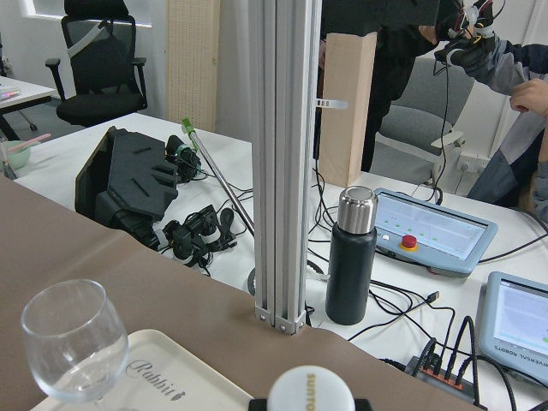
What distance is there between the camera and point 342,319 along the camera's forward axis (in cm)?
68.2

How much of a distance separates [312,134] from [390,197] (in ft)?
2.15

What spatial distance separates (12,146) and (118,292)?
2.687 ft

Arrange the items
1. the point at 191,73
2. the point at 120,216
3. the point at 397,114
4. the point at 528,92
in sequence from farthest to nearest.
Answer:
the point at 191,73 > the point at 397,114 > the point at 528,92 > the point at 120,216

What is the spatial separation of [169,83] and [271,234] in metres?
2.52

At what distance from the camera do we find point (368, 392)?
1.528ft

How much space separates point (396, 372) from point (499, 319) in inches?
11.54

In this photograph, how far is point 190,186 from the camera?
3.685 feet

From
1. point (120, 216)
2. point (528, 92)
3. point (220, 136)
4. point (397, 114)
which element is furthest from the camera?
point (397, 114)

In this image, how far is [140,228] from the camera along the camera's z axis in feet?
2.71

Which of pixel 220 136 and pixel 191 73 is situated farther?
pixel 191 73

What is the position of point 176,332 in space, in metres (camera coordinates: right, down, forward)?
(-0.134, 0.176, 0.542)

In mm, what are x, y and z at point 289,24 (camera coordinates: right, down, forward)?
(13, -159, 349)

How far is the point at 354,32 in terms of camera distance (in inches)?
35.64

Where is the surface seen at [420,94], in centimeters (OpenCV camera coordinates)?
(75.5, -56.8, 205.1)

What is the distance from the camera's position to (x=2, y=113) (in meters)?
1.81

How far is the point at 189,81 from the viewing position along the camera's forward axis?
8.728ft

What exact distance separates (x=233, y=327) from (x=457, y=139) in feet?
5.37

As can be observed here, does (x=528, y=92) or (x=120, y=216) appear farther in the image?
(x=528, y=92)

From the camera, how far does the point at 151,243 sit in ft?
2.74

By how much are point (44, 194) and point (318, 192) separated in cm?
74.4

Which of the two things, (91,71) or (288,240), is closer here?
(288,240)

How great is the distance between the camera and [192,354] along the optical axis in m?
0.51
